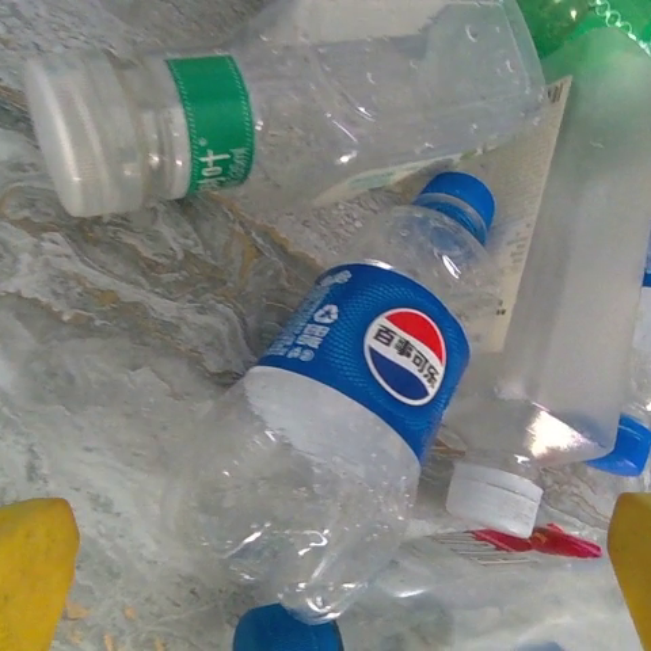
A robot computes the horizontal offset from the blue-labelled bottle near 293,488 to the tall frosted bottle near 549,412 in image pixels, with x increasing rightward. Is that offset negative or positive?
Answer: positive
Suppose the tall frosted bottle near 549,412 is rotated so it points at the blue-labelled bottle near 293,488. Does it then point left or right in the camera's view?
Answer: left
